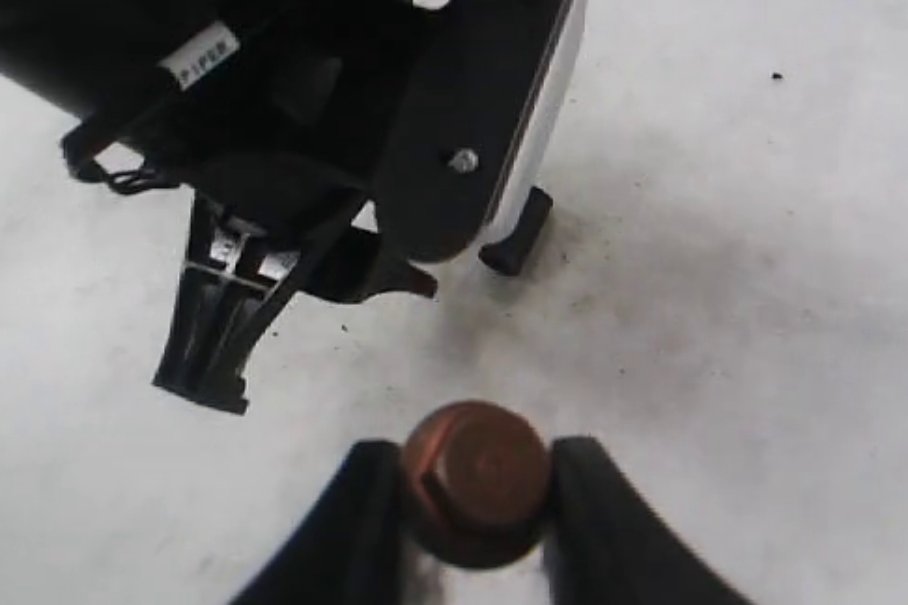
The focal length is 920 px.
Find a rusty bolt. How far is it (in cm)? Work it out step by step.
Position in the image: (475, 460)
Edges: (476, 402), (476, 568)
Size in pixels = 568 − 402 = 166 px
Actual size ≈ 1.9 cm
Depth = focal length × actual size ÷ size in pixels = 920 × 1.9 ÷ 166 = 10.5 cm
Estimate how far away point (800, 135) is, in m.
0.364
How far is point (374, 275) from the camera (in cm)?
28.1
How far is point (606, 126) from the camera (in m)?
0.385
